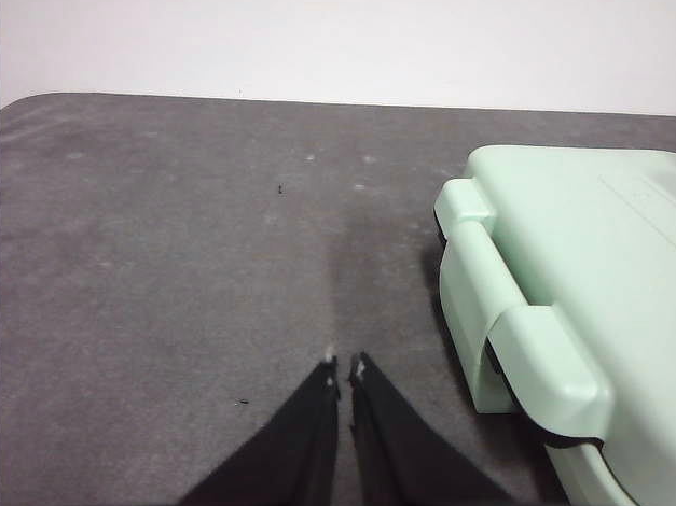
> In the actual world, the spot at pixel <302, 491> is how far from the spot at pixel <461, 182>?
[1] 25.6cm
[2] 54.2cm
1
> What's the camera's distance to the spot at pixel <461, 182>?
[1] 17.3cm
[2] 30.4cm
2
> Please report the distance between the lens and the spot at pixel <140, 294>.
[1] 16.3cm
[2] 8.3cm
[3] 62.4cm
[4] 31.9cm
4
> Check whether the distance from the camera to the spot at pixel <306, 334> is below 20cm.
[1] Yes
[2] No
2
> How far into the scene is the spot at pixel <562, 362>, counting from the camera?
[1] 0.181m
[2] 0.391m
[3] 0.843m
1
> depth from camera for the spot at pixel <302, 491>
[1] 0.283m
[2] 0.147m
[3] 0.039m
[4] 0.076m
4
